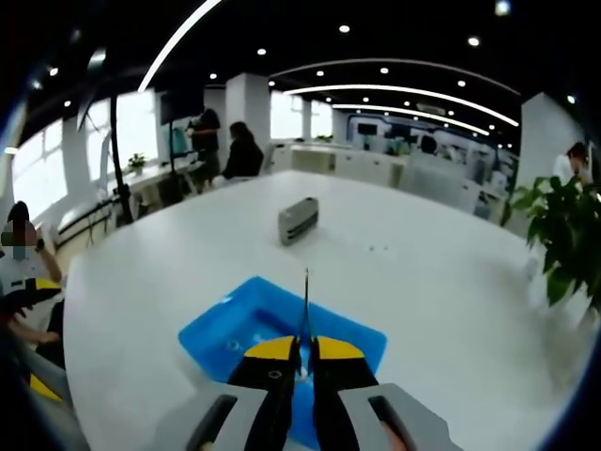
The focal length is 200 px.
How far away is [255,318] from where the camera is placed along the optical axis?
238mm

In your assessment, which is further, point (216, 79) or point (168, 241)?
point (216, 79)

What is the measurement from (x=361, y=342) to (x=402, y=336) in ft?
0.278

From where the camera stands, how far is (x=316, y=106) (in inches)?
192.91

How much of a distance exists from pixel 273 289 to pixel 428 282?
27.3 cm

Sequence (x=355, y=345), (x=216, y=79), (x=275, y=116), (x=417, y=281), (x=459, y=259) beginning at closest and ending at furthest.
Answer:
(x=355, y=345)
(x=417, y=281)
(x=459, y=259)
(x=216, y=79)
(x=275, y=116)

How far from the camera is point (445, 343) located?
0.624 feet

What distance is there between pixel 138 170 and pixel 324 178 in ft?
8.710

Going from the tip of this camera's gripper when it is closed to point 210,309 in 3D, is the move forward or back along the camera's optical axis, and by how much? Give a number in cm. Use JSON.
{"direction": "forward", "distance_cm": 6.3}

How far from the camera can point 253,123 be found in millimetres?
3166

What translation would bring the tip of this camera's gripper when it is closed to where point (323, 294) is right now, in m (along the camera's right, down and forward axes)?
(0.026, 0.020, 0.159)

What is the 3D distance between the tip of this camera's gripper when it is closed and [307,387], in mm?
95

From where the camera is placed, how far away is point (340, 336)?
0.615 feet

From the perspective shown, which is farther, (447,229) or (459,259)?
(447,229)

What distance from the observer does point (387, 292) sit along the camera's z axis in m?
0.285

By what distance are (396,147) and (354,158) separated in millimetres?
2829

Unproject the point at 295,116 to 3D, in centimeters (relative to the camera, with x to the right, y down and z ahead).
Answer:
(-21.7, -331.9, 465.9)

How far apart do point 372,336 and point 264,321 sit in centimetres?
13.5

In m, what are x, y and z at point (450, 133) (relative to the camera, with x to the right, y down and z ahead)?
(3.847, -2.763, 3.586)

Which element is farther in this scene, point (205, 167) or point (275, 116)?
point (275, 116)

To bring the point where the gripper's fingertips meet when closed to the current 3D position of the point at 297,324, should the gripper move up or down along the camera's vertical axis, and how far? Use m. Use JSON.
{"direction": "down", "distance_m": 0.038}

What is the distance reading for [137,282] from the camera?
27.1 cm

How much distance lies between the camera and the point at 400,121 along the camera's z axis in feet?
14.047

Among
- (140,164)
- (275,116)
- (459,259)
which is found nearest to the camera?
(459,259)

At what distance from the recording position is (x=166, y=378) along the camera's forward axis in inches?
5.64

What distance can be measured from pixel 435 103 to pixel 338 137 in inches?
121.18

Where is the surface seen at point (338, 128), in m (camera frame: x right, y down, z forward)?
(1.063, -3.356, 5.271)
